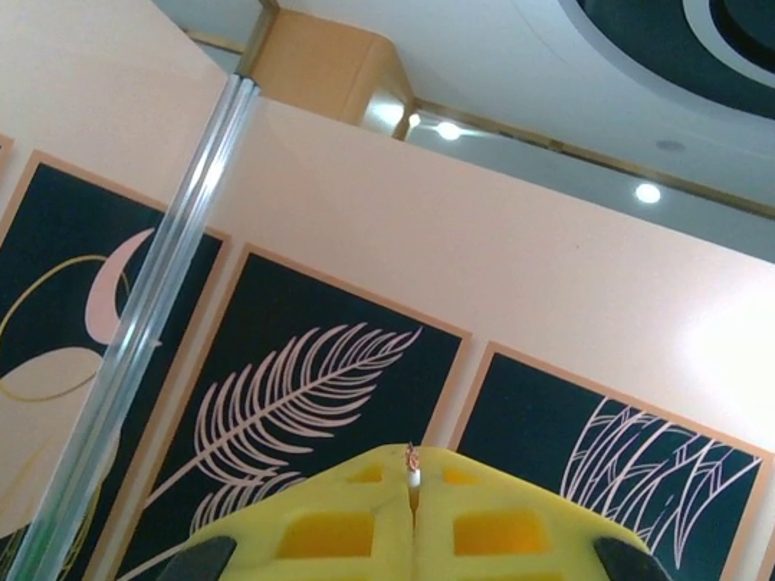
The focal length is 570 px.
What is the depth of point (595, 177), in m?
3.40
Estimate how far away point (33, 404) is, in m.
0.67
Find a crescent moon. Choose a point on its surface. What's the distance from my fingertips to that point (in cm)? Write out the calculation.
Where the fingertips would meet: at (404, 475), depth ≈ 9.4 cm
Crescent moon: at (102, 318), depth ≈ 72.4 cm
Forward = object depth - fingertip depth = 72.4 - 9.4 = 63.0 cm
Right of the fingertips ≈ -37.6 cm
Down from the fingertips ≈ 3.1 cm
Total distance = sqrt(forward^2 + right^2 + down^2) = sqrt(63.0^2 + (-37.6)^2 + 3.1^2) = 73.4 cm
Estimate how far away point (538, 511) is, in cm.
7.0
